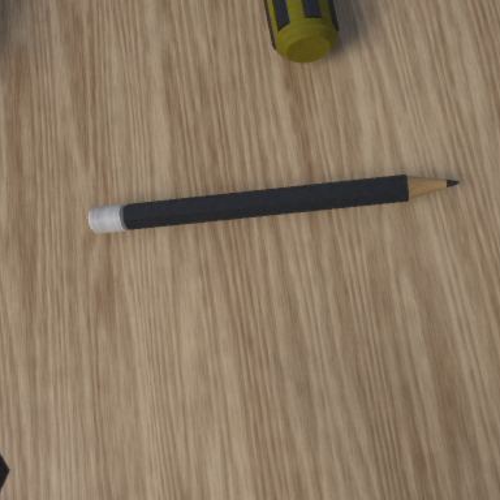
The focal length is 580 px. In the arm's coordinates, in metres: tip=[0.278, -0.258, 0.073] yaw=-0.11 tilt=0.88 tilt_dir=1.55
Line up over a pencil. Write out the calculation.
Pencil: pixel (263, 202)
Going straight down, the gripper lands at: (308, 420)
Error right in the picture ~ -0.014 m
Error up in the picture ~ 0.072 m
Picture right, in the arm's axes = (cos(yaw), sin(yaw)) = (cos(-0.11), sin(-0.11)) = (0.994, -0.110)
Picture up, in the arm's axes = (-sin(yaw), cos(yaw)) = (0.110, 0.994)
Move = error right * picture right + error up * picture up = -0.014 * (0.994, -0.110) + 0.072 * (0.110, 0.994) = (-0.006, 0.073) m
New position = tip + move = (0.278, -0.258) + (-0.006, 0.073) = (0.272, -0.185) m
Length of the move = sqrt((-0.006)**2 + 0.073**2) = 0.073 m
Lined up before the move (within 0.02 m)? 0.073 >= 0.02, so no
